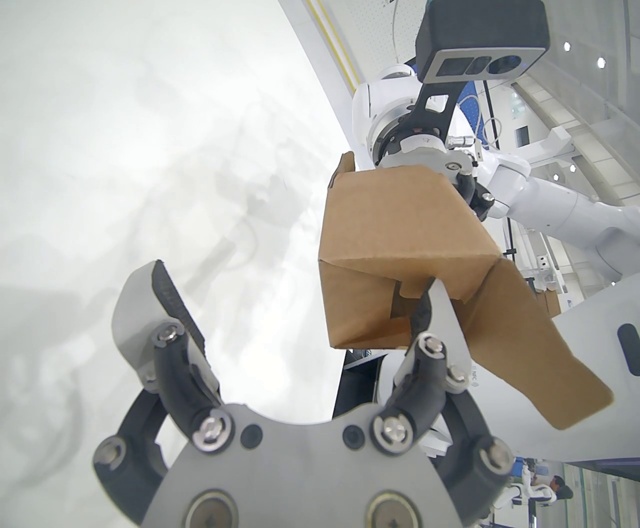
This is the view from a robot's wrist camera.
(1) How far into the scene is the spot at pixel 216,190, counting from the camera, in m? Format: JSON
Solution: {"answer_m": 0.279}
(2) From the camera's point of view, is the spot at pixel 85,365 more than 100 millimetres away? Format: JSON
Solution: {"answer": true}
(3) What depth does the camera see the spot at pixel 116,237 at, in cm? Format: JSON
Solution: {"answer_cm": 19.0}
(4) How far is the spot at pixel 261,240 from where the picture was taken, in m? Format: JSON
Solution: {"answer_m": 0.326}
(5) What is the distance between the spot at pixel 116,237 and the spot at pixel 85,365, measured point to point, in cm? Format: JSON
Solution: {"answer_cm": 9.9}
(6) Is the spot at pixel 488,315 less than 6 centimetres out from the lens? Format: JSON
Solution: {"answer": false}
